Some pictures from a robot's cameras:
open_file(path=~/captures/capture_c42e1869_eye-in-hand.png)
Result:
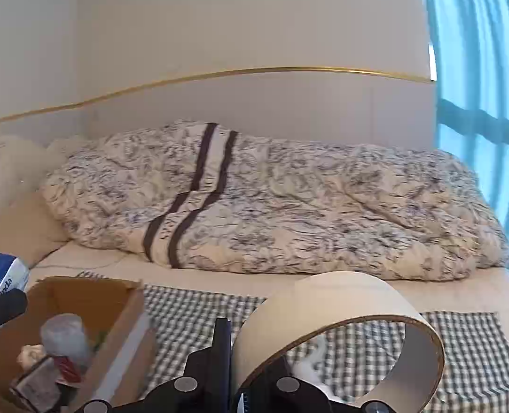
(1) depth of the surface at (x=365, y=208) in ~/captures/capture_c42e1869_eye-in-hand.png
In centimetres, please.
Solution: 82.9 centimeters
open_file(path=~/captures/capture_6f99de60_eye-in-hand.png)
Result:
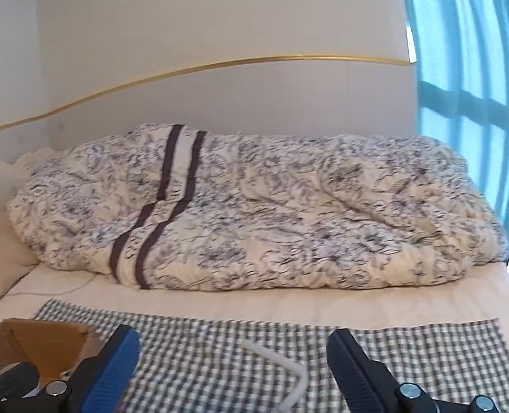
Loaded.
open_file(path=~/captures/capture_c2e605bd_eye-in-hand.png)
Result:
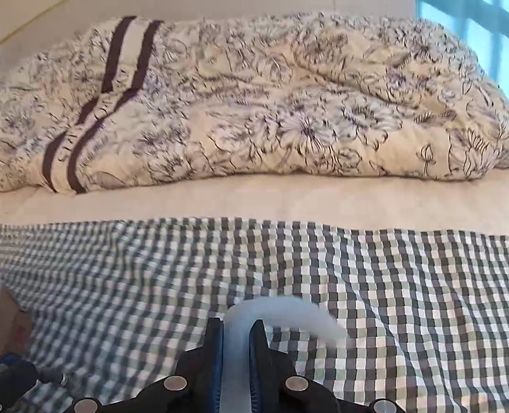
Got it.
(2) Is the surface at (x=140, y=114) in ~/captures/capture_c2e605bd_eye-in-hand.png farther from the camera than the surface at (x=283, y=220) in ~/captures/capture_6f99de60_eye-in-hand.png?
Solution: No
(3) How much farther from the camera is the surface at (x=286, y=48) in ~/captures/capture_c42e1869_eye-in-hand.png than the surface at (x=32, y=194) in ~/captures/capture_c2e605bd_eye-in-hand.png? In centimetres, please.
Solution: 69.2 centimeters
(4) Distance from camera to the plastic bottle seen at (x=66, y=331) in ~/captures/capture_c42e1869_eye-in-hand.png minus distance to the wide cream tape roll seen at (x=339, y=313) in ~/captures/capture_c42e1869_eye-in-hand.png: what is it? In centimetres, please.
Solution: 20.3 centimeters
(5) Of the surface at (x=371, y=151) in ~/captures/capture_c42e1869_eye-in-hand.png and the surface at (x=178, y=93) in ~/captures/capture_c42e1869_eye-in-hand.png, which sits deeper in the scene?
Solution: The surface at (x=178, y=93) in ~/captures/capture_c42e1869_eye-in-hand.png
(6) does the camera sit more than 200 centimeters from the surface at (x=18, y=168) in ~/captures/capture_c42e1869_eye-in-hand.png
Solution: No
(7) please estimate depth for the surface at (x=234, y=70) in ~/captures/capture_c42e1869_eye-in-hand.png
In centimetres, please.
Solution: 136.1 centimeters
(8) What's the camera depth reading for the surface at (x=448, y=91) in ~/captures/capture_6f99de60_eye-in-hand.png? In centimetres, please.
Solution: 112.5 centimeters
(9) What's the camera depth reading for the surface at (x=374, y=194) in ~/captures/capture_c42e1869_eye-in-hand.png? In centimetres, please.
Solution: 82.6 centimeters
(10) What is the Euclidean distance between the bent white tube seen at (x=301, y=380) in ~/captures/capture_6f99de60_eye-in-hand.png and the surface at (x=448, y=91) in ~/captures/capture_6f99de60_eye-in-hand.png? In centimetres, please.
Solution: 144.3 centimeters
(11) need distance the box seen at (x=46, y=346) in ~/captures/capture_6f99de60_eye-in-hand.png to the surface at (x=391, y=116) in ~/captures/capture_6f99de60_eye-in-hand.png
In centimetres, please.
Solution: 143.6 centimeters
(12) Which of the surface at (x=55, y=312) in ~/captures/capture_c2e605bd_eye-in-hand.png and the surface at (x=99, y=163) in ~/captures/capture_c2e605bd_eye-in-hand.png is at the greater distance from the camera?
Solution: The surface at (x=99, y=163) in ~/captures/capture_c2e605bd_eye-in-hand.png
